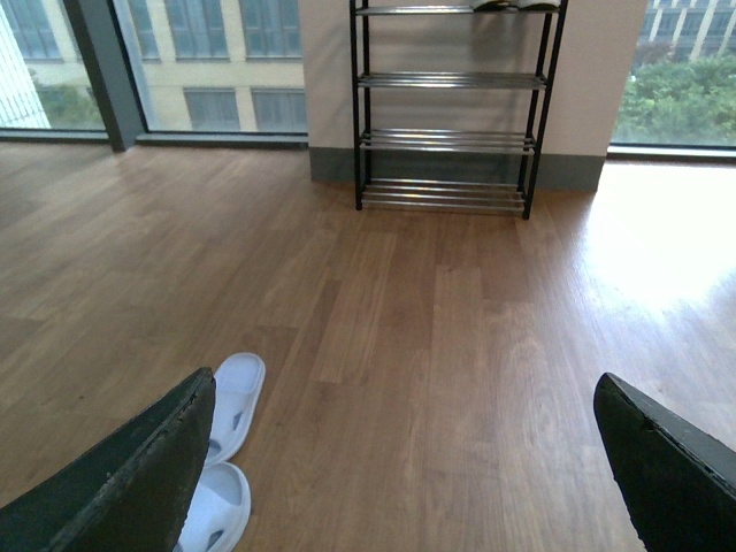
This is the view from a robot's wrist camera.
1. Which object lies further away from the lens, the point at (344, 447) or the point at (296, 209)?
The point at (296, 209) lies farther out.
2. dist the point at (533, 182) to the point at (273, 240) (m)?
It comes to 0.799 m.
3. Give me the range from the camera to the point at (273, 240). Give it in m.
I'd say 1.248 m.
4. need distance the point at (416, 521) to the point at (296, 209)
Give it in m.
It's about 1.027 m.
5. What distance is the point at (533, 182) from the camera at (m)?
1.393 m, roughly.
